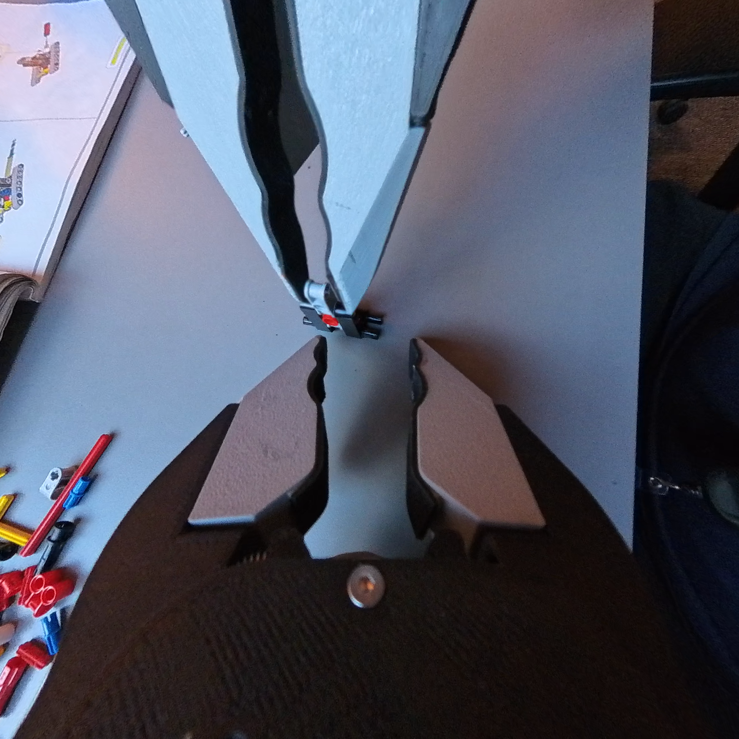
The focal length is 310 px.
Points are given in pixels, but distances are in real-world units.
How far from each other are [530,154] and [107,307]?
26.0cm

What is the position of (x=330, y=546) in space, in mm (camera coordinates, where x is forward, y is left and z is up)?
(136, 17, -78)

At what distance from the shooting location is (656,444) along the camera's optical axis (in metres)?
0.195

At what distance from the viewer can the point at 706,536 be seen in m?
0.173

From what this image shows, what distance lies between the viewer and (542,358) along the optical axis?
14.6cm

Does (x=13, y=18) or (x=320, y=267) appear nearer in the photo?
(x=320, y=267)

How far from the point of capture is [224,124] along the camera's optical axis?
8.0 centimetres

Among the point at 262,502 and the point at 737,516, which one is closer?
the point at 262,502

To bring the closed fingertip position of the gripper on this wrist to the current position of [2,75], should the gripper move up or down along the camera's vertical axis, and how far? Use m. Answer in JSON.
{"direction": "up", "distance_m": 0.221}

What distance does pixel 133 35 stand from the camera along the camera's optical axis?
0.238ft

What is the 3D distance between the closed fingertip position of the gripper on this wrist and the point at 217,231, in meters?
0.121

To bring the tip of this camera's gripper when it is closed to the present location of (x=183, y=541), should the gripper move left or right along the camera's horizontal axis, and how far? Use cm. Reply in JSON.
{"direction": "left", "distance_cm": 3.5}

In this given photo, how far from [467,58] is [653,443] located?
0.273 m

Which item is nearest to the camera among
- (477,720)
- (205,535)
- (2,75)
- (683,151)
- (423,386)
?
(477,720)

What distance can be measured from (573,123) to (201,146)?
20.3 cm

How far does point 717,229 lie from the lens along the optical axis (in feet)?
0.818

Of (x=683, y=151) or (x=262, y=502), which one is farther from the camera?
(x=683, y=151)

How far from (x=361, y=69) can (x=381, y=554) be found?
157 mm

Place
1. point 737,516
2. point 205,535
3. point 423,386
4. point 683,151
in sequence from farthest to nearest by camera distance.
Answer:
1. point 683,151
2. point 737,516
3. point 423,386
4. point 205,535

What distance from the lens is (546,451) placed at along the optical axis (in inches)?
3.09

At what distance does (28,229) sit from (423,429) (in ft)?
0.932

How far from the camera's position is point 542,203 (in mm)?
167

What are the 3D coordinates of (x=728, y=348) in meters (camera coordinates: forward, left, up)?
(0.175, -0.203, 0.012)

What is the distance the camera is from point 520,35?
19.8 cm

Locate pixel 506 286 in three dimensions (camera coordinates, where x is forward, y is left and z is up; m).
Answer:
(0.158, -0.070, 0.042)

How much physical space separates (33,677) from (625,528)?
0.261m

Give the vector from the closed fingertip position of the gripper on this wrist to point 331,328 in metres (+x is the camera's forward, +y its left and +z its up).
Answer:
(0.005, 0.019, 0.006)
